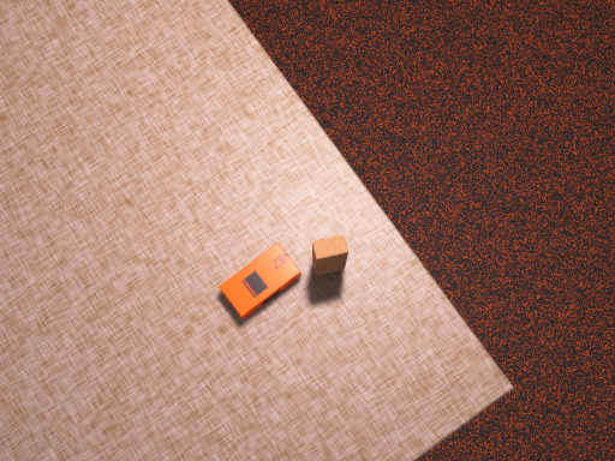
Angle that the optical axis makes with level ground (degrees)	76
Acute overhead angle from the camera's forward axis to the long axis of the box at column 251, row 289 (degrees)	54
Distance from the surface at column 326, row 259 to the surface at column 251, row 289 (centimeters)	9
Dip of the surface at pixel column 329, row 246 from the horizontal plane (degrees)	0
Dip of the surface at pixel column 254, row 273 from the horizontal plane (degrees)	0
